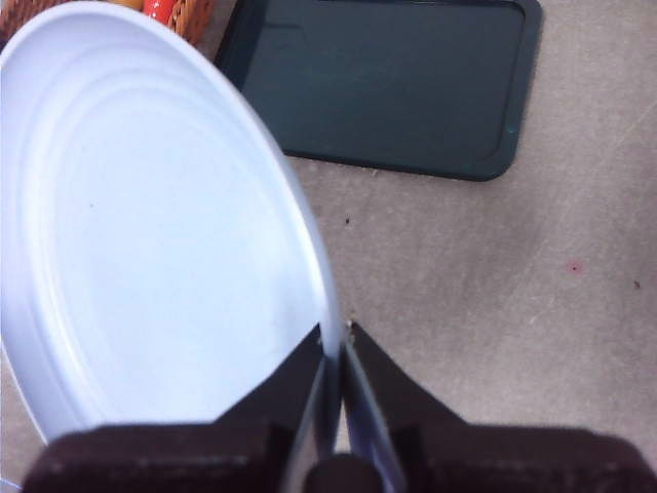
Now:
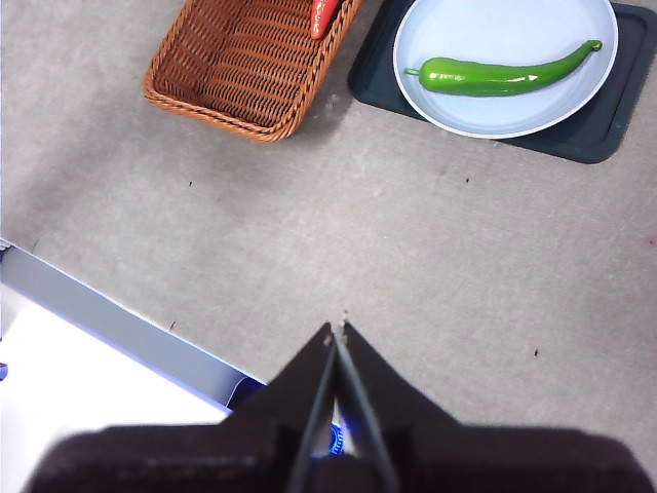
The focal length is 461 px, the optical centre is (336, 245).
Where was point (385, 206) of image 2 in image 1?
hidden
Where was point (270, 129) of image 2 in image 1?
hidden
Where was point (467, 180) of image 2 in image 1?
[347, 220]
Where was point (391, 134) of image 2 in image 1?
hidden
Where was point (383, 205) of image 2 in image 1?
hidden
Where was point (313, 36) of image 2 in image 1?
hidden
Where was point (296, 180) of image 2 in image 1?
hidden
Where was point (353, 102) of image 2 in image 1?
hidden
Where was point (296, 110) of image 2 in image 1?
hidden
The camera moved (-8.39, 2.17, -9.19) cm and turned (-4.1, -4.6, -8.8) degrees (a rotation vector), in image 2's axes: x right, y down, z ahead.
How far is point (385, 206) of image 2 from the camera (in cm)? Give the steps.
In image 1: hidden, so can't triangulate
Depth by eye ~ 45.3 cm
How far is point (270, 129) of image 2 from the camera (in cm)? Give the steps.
In image 1: hidden, so can't triangulate
Depth by eye ~ 43.4 cm
